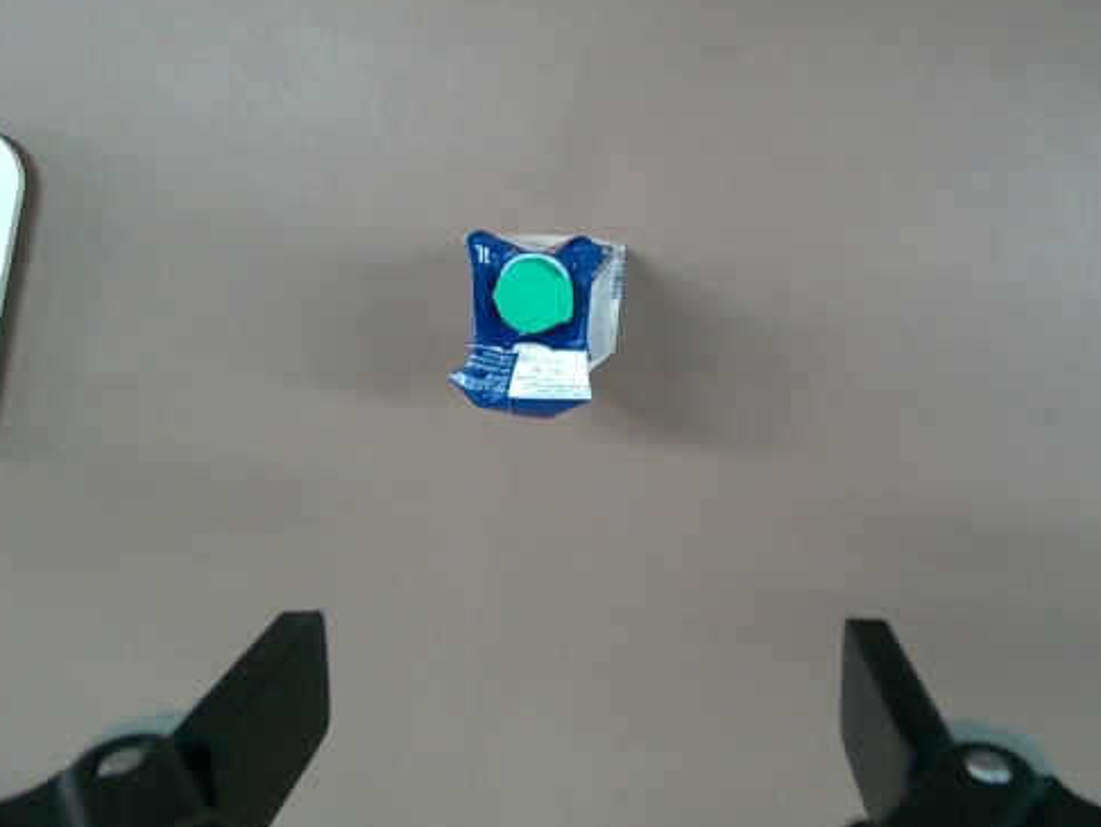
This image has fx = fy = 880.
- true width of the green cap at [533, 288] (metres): 0.033
